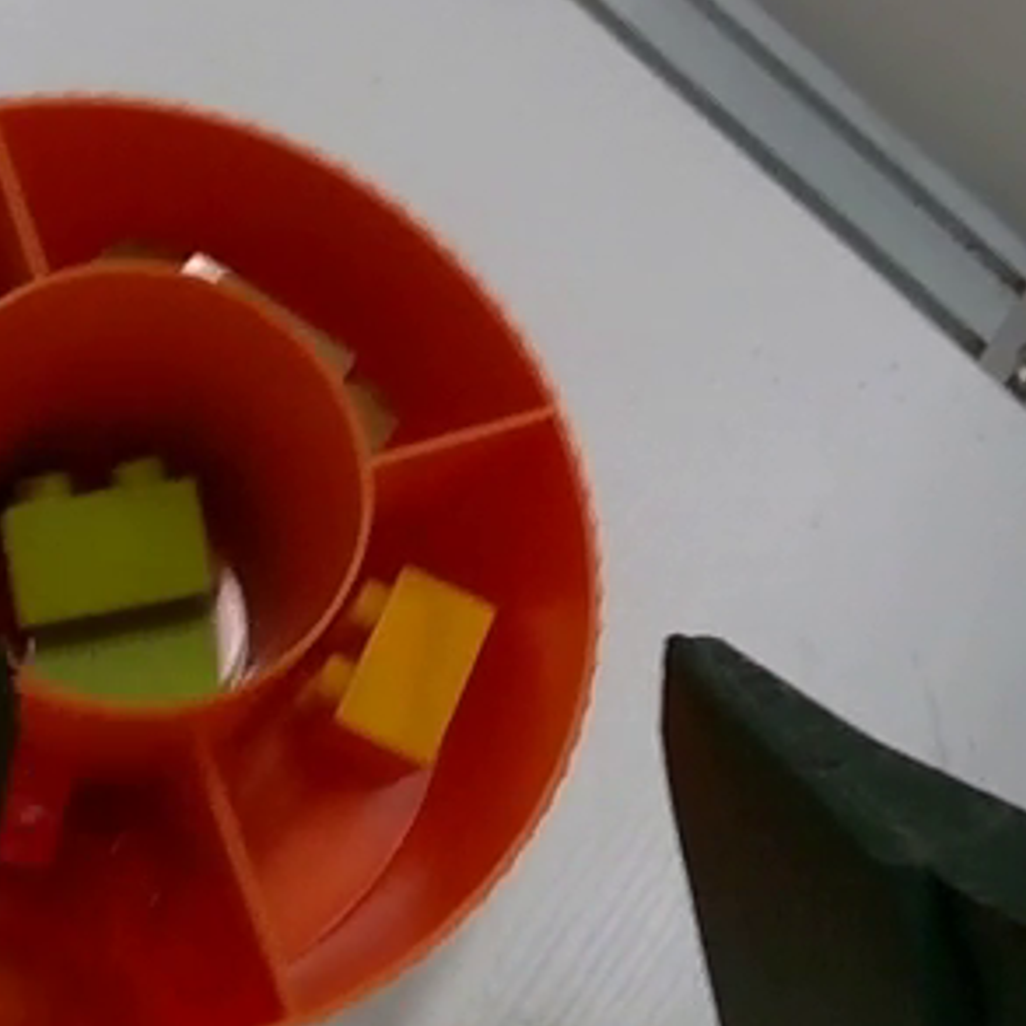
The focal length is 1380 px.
Scanning the photo from top to bottom, which of the dim red brick at (29,831) or the yellow brick at (414,663) would you reach first?
=> the yellow brick
Would pulling the dim red brick at (29,831) to the left bring it closer to the centre of the photo?
=> no
Printing this photo line by line beginning at the top, would the dim red brick at (29,831) start printing later than the lime green brick at (110,541)?
=> yes
With pixel columns counted from the left edge, is the lime green brick at (110,541)'s column minus the centre column positive or negative?
=> negative
